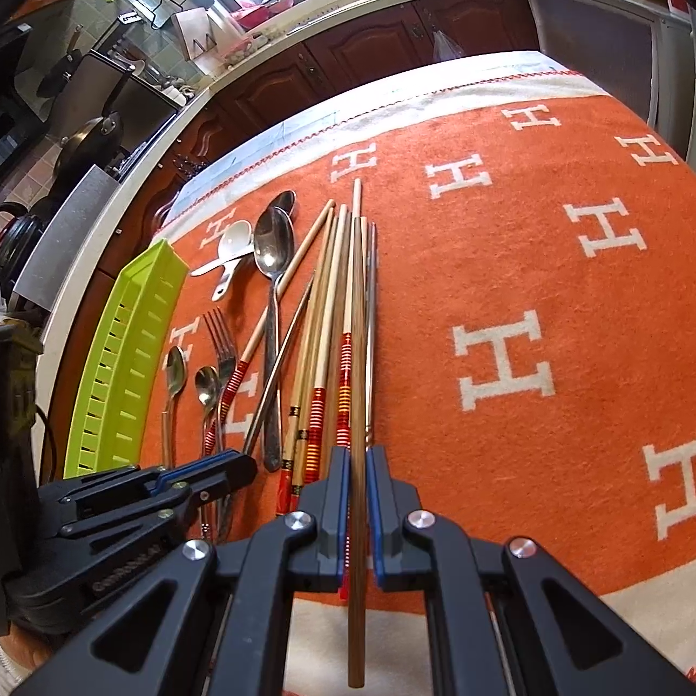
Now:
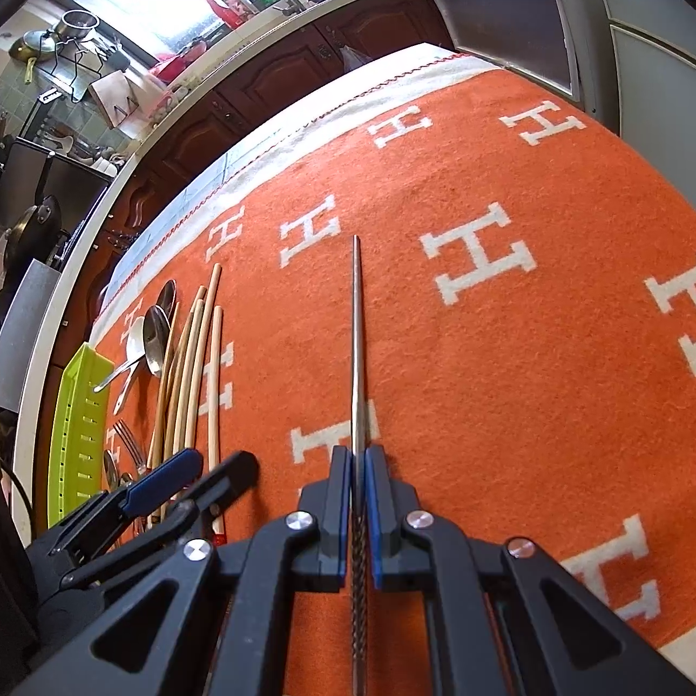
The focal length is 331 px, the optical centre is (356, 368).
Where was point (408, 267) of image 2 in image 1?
[556, 223]
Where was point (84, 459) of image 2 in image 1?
[140, 355]
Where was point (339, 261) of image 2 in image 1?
[493, 205]
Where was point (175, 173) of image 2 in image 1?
[245, 114]
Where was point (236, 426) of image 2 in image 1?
[382, 321]
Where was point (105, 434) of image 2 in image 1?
[169, 334]
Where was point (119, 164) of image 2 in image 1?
[189, 96]
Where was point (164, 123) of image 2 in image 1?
[243, 65]
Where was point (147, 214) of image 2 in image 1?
[215, 147]
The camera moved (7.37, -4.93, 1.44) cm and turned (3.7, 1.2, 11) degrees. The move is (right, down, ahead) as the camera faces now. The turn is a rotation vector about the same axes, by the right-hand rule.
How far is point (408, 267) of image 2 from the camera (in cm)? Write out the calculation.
Same point in image 1: (556, 223)
Lens distortion: too large to triangulate
Depth by eye ≈ 15.2 cm
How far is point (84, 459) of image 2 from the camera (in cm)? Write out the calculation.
Same point in image 1: (140, 355)
Lens distortion: too large to triangulate
Depth by eye ≈ 24.5 cm
